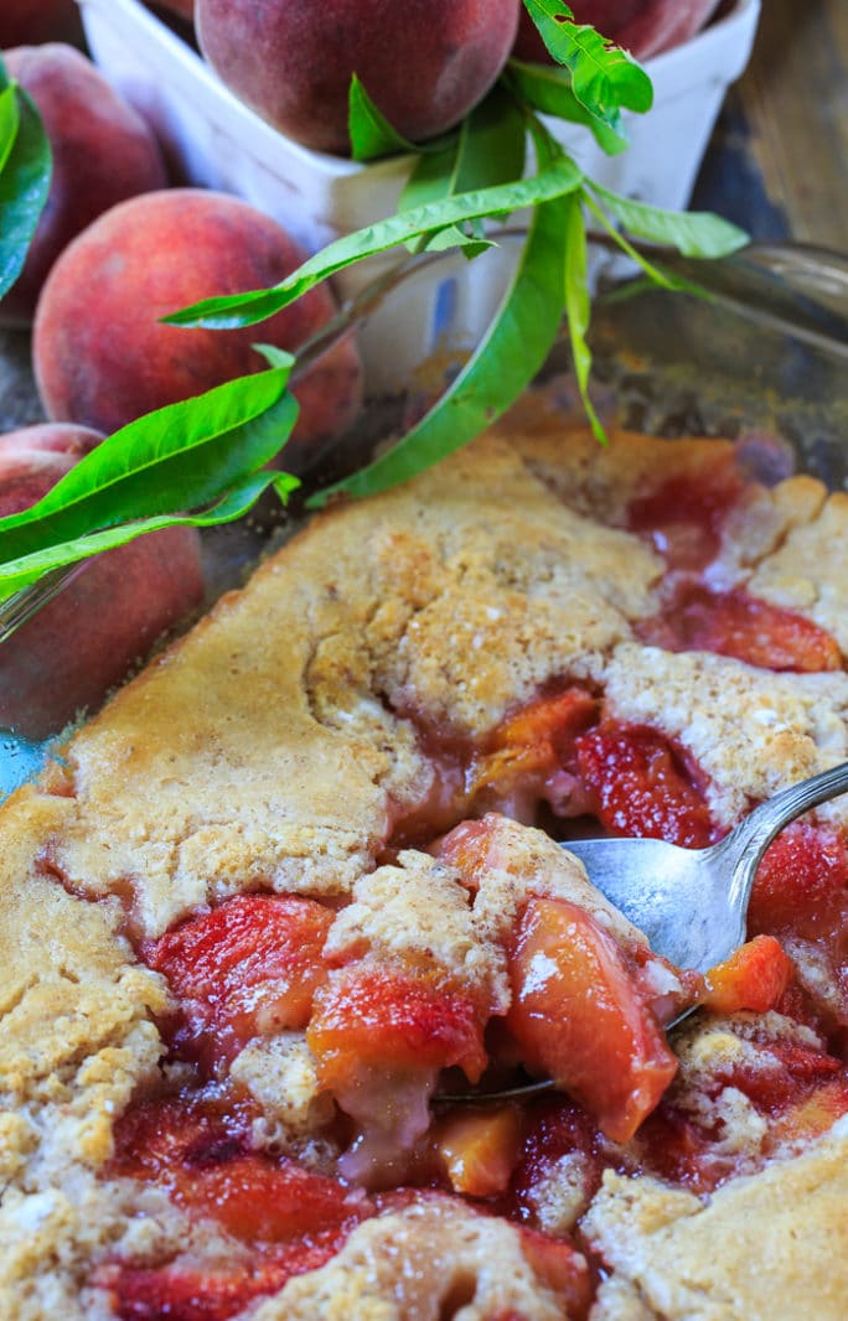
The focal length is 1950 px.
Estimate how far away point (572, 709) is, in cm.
40.1
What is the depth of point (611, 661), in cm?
41.1
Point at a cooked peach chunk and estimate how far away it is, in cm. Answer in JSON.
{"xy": [587, 1016], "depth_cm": 33.9}
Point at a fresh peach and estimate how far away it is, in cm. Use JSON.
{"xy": [167, 276], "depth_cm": 43.9}
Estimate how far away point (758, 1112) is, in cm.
34.5
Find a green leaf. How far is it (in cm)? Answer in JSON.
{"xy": [382, 243], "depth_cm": 37.7}
